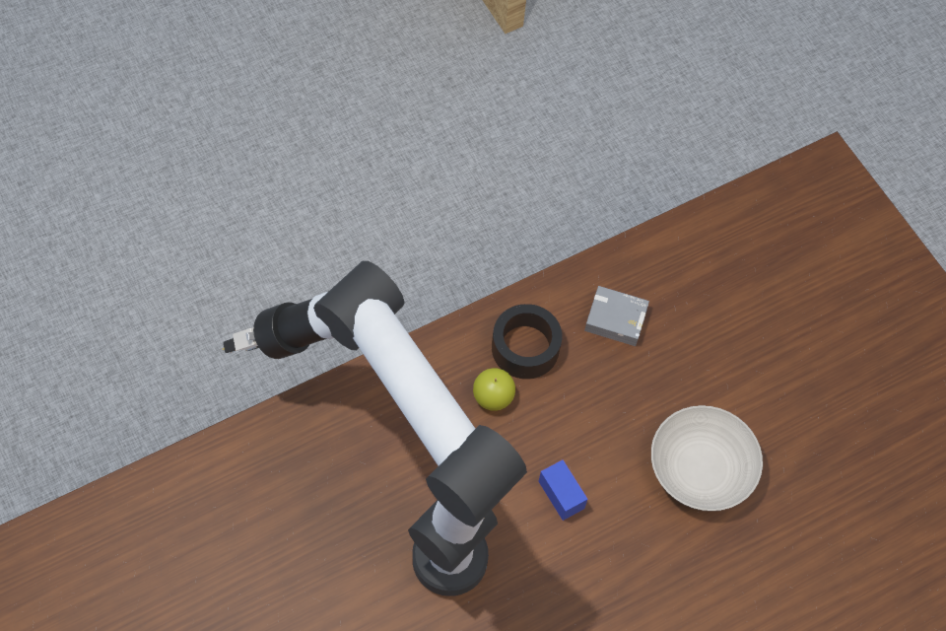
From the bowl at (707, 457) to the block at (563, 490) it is 24 cm.
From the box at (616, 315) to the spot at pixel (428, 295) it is 111 cm.
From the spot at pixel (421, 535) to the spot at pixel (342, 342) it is 28 cm.
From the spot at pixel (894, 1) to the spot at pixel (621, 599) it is 226 cm.
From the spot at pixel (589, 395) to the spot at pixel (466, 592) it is 37 cm.
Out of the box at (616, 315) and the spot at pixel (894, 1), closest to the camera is the box at (616, 315).
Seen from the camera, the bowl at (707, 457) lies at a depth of 225 cm.
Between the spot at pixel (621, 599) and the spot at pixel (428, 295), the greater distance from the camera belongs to the spot at pixel (428, 295).
